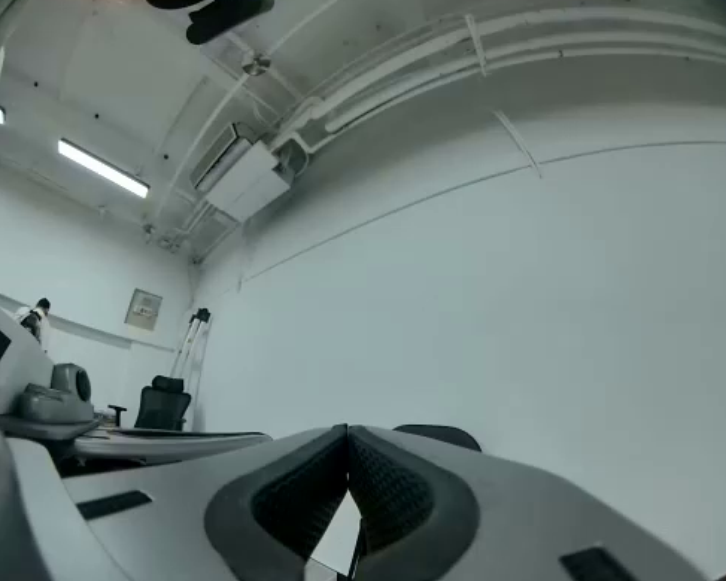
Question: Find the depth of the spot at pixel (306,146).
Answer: That's 62.7 inches.

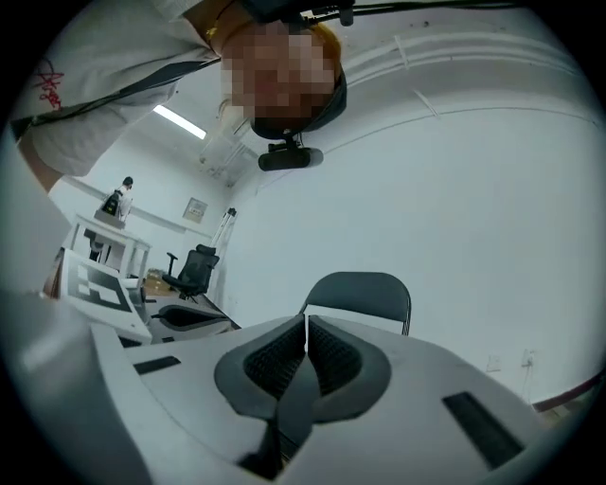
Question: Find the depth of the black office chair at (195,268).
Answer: That's 68.9 inches.

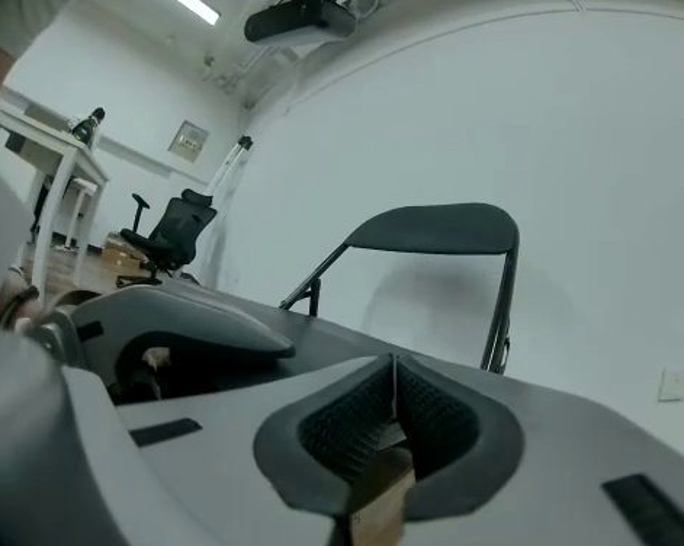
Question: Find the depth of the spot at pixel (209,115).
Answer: That's 110.6 inches.

